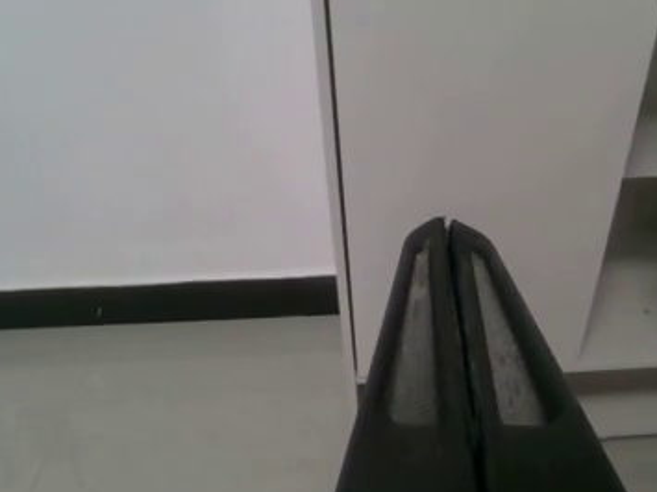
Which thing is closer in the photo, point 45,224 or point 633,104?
point 633,104

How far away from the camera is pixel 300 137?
0.696 metres

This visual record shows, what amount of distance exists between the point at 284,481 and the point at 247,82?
1.415ft

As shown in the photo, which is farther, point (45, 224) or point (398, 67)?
point (45, 224)

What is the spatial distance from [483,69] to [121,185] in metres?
0.487

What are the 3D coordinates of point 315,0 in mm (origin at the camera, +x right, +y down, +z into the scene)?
(-7, -150, 376)

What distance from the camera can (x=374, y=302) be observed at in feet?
1.694

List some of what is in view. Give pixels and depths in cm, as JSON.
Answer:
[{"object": "floor", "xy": [86, 426], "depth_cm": 72.8}]

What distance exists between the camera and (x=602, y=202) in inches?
18.14

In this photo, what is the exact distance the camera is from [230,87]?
0.670m

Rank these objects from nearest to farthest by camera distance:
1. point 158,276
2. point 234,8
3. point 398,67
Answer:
point 398,67 → point 234,8 → point 158,276

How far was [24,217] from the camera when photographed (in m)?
0.770

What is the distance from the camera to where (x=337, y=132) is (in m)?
0.429

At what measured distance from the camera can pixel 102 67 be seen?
0.667 meters

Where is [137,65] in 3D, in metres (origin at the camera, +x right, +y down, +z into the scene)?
(-0.197, -0.189, 0.663)

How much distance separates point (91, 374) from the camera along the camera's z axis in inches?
30.76

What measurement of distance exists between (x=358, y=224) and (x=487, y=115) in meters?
0.128

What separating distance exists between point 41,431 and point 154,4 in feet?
1.618
